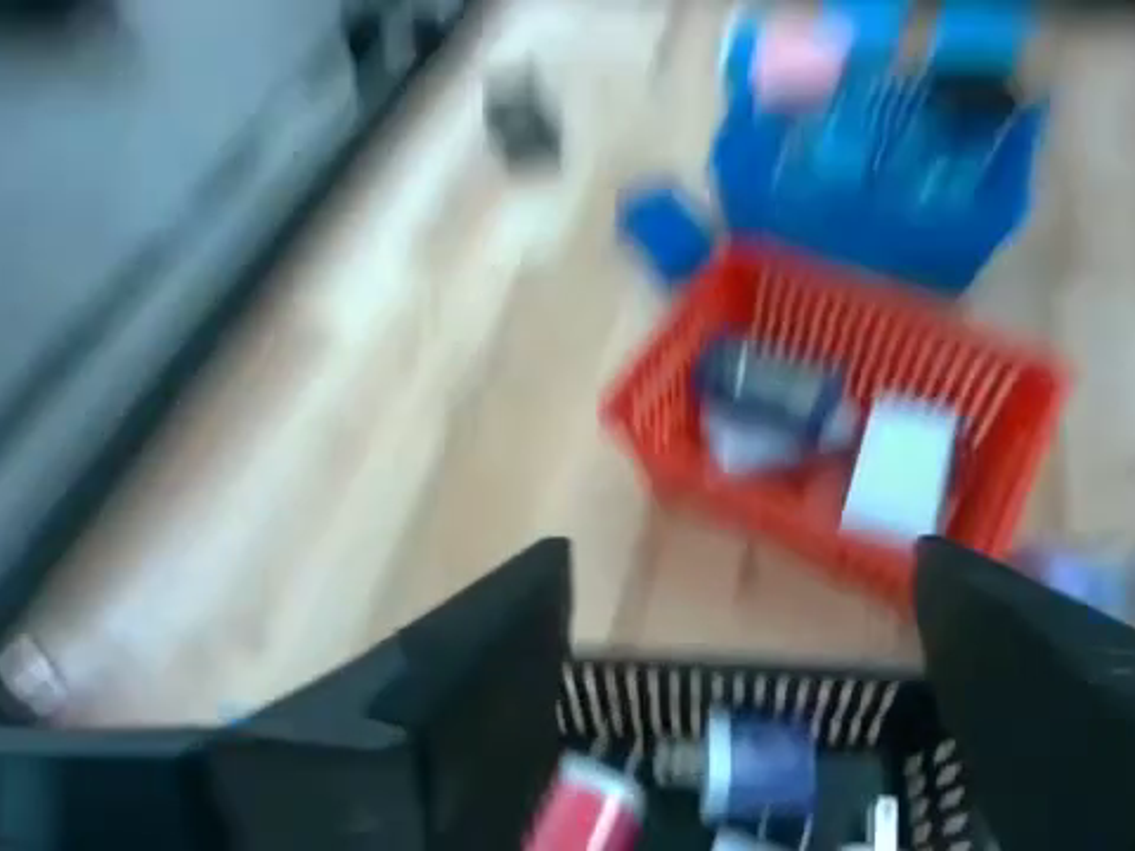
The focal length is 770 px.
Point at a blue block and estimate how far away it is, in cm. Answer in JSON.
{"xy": [663, 228], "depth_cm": 41.2}
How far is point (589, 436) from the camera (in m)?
0.353
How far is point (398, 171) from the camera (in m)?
0.466
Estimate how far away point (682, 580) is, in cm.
31.1
